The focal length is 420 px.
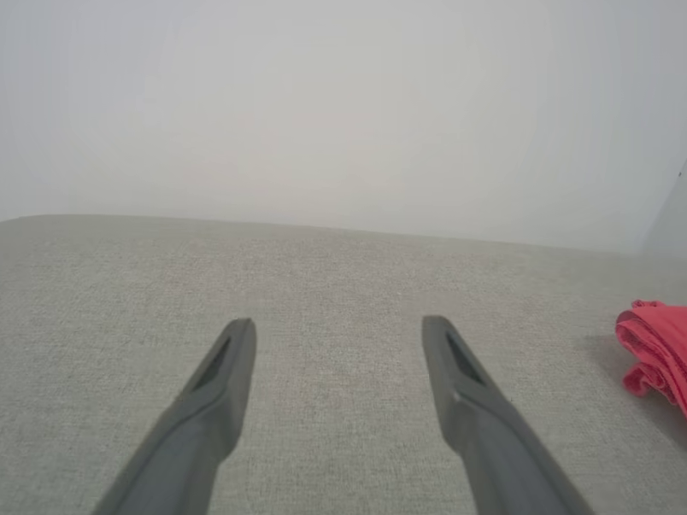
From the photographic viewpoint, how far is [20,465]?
0.206 meters

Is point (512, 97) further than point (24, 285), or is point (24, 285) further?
point (512, 97)

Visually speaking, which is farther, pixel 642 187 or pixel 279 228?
pixel 642 187

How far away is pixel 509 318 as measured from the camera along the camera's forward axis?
0.347 meters

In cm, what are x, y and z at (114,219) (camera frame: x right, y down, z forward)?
(-26.0, -4.4, 48.3)

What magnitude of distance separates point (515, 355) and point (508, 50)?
0.458 meters

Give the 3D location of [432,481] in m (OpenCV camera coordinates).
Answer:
(0.047, 0.117, 0.219)

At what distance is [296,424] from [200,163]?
46.9 cm

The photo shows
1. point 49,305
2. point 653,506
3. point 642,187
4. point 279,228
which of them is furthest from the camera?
point 642,187

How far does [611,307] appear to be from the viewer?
0.382 metres

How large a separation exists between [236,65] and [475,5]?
12.56 inches

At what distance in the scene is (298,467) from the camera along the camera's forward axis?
218 mm

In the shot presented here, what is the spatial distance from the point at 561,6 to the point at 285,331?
0.568 m

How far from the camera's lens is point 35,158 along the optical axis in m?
0.581

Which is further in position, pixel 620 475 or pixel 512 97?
pixel 512 97

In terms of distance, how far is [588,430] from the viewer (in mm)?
256

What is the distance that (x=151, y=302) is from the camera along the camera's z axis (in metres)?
0.328

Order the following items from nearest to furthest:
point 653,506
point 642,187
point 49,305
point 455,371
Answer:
point 455,371
point 653,506
point 49,305
point 642,187

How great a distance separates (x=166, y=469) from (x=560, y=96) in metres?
0.705

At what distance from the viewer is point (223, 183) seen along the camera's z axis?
624mm

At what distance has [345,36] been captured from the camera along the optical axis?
54.2 centimetres

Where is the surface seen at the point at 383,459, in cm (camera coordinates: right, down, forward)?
(2.2, 10.9, 22.6)

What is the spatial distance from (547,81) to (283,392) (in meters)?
0.584
